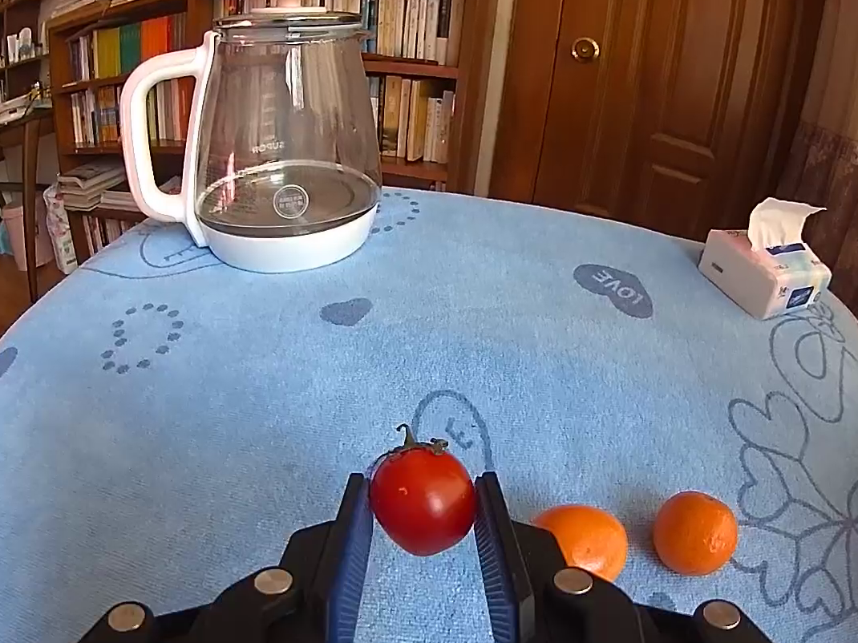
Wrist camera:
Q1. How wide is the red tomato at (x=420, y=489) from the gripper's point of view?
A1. 2.6 cm

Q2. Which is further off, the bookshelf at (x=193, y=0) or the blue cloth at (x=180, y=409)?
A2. the bookshelf

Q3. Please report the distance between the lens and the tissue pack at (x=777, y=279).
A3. 34.0 cm

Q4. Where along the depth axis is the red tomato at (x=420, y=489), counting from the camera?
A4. 11.0 cm

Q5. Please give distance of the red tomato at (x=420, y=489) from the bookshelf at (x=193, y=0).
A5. 151.4 cm

